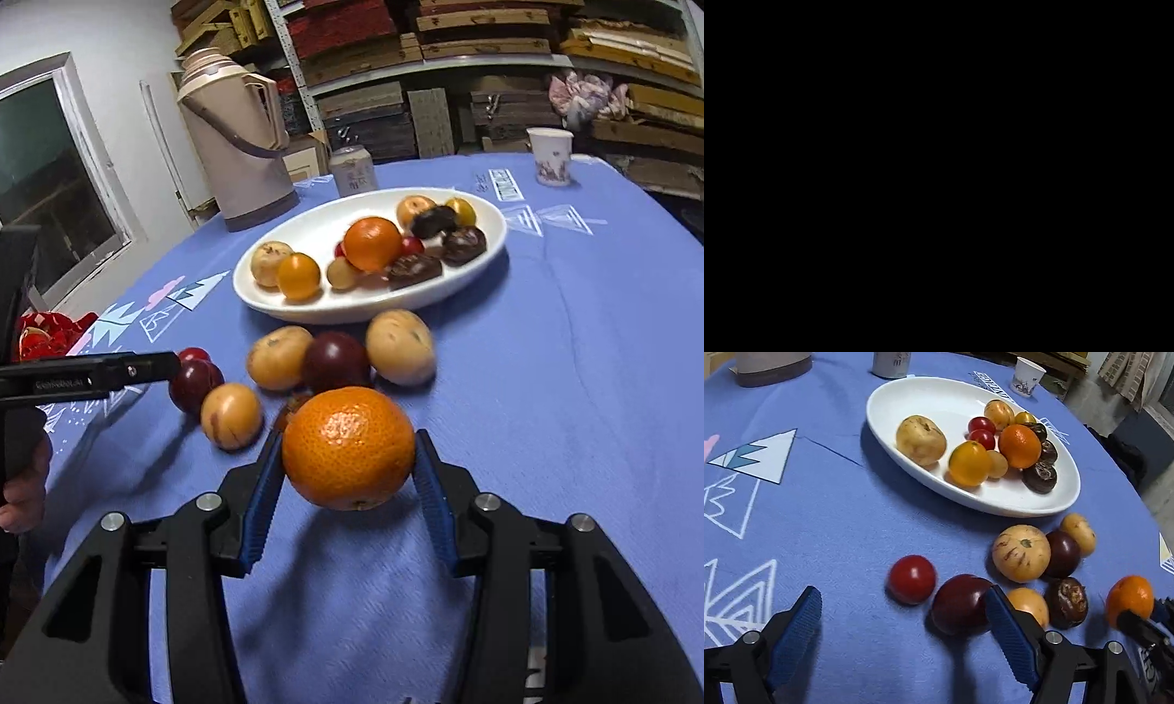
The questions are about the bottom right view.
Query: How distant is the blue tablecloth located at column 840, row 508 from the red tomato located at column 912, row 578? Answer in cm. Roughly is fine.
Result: Just about 9 cm.
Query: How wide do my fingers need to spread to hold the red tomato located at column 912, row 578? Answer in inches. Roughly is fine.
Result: 1 in wide.
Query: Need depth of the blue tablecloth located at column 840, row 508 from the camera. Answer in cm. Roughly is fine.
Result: Somewhere near 19 cm.
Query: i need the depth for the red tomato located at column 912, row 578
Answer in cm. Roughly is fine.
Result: About 14 cm from the camera.
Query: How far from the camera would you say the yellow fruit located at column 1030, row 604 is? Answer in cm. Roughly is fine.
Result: 13 cm, roughly.
